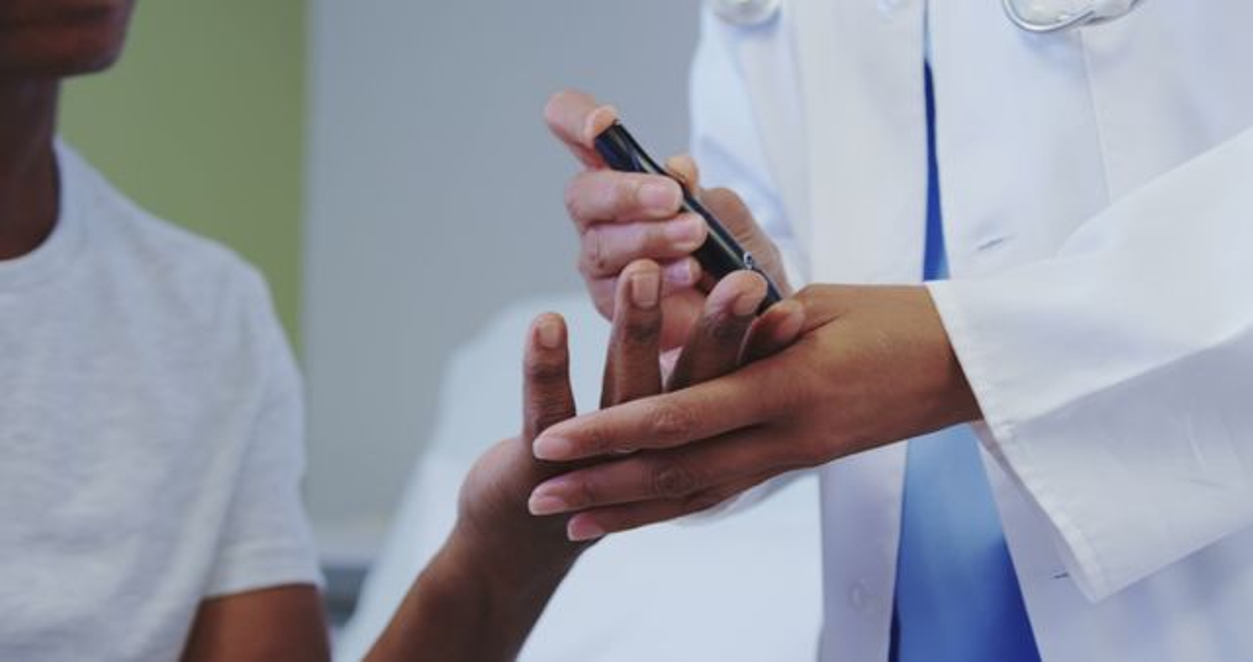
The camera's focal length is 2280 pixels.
How far from the camera would you say the glucose meter pen located at (719, 236) is in millimeters? Answer: 920
please estimate depth for the spot at (1109, 261)
Report lengths in millimeters. Answer: 898
Work out how far the spot at (1240, 89) is from the camera's viewpoint. Report lengths in millimeters. Answer: 955
Are the camera and the spot at (1173, 237) separated by more than 400 millimeters? Answer: yes
what is distance between the spot at (1109, 261) and the glucose meter pen located at (719, 236)
Report lengths in millimeters. Answer: 154
Estimate how far from the lens the spot at (860, 232) is. Report lengths in millimeters. Answer: 1047
how far the spot at (860, 232) from the spot at (1173, 237)
Report lengths in millimeters. Answer: 182
